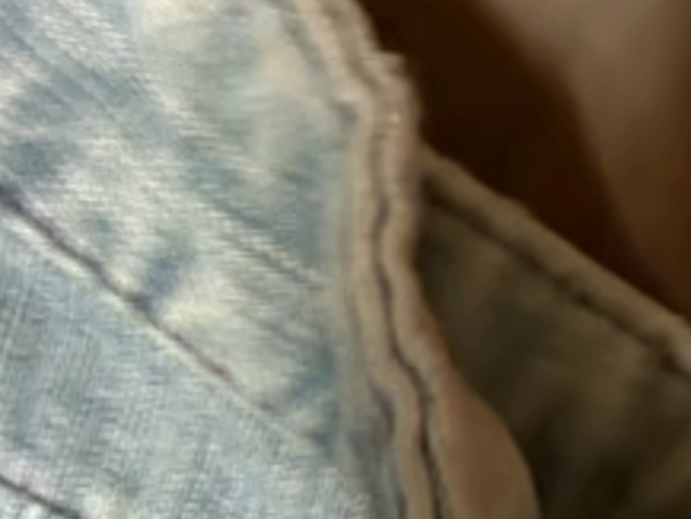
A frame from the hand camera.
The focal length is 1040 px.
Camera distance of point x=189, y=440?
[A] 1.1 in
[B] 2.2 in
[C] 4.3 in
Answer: [C] 4.3 in
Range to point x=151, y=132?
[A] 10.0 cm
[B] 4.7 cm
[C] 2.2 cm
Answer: [A] 10.0 cm
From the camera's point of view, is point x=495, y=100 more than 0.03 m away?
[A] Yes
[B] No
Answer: [A] Yes
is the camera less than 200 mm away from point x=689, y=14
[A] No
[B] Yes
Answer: [B] Yes
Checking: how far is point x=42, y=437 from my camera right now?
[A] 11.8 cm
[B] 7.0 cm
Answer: [A] 11.8 cm
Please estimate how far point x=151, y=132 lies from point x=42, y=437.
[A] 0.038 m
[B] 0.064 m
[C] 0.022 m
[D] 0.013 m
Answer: [A] 0.038 m
